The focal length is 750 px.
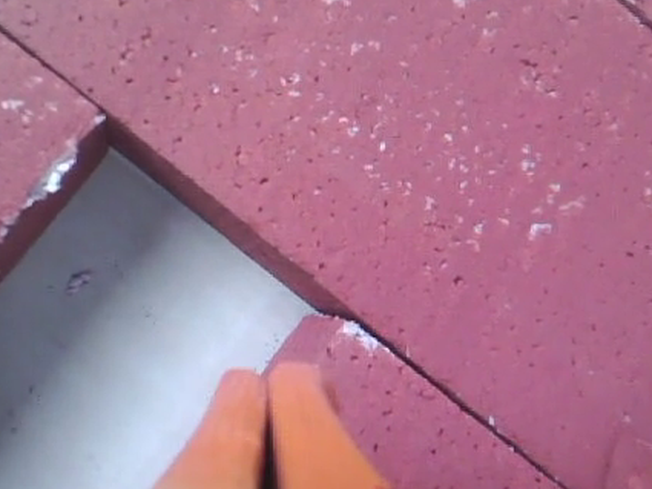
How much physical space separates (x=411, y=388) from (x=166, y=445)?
0.080 metres

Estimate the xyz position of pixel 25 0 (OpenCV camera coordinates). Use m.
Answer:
(-0.073, -0.059, 0.179)

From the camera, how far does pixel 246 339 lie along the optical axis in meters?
0.235

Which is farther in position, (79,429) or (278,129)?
(79,429)

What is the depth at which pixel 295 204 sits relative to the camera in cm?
19.3

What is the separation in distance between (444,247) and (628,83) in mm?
73

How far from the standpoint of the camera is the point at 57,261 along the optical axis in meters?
0.222

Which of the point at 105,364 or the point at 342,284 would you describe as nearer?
the point at 342,284

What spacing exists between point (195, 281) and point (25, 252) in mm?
51

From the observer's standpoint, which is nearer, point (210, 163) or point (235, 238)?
point (210, 163)

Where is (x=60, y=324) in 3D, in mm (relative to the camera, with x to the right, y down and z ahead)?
(-79, 24, 221)

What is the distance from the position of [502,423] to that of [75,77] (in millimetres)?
140

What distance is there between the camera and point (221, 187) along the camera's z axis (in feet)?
0.619

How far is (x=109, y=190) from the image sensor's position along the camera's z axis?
0.227 meters

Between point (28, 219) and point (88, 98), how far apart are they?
35 millimetres

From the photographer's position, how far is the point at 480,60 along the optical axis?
20.9 cm

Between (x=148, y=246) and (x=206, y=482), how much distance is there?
0.155 meters

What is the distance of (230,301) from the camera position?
0.235 metres

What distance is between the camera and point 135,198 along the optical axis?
22.9 cm

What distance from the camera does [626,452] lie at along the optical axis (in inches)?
8.32

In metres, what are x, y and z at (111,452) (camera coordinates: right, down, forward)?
(-0.064, 0.062, 0.224)
